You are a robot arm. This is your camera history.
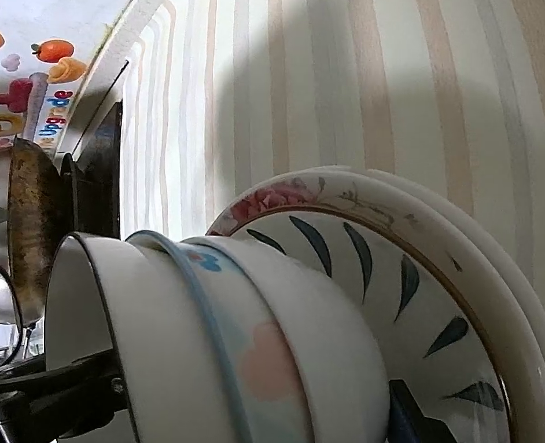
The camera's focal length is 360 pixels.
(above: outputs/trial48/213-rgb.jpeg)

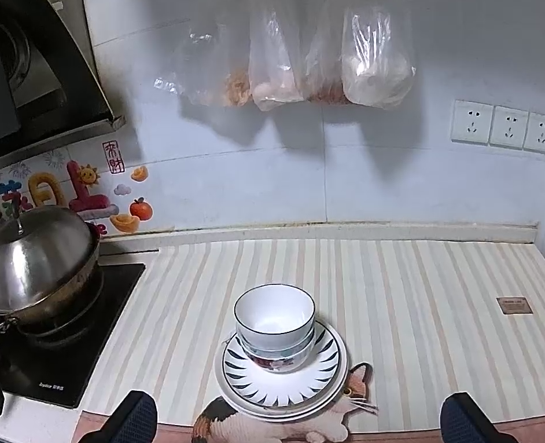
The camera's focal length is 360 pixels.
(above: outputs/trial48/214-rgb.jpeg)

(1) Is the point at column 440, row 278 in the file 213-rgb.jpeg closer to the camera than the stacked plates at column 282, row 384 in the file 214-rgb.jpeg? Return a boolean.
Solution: true
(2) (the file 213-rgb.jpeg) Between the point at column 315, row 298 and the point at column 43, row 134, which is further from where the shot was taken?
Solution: the point at column 43, row 134
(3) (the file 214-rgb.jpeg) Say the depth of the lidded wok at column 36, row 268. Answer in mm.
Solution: 544 millimeters
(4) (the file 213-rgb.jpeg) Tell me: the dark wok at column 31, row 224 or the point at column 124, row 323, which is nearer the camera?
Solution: the point at column 124, row 323
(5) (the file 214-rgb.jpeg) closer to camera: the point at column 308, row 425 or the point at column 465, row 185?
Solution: the point at column 308, row 425
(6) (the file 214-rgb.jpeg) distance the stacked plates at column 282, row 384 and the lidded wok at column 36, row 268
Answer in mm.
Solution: 479 millimeters
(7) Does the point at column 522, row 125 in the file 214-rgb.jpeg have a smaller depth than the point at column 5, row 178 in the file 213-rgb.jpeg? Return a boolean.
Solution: false
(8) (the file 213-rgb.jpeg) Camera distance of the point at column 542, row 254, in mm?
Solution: 95 millimeters
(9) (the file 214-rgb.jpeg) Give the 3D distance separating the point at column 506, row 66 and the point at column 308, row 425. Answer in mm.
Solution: 745 millimeters
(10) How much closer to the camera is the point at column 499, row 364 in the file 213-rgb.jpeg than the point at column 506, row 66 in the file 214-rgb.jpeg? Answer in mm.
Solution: 478 millimeters
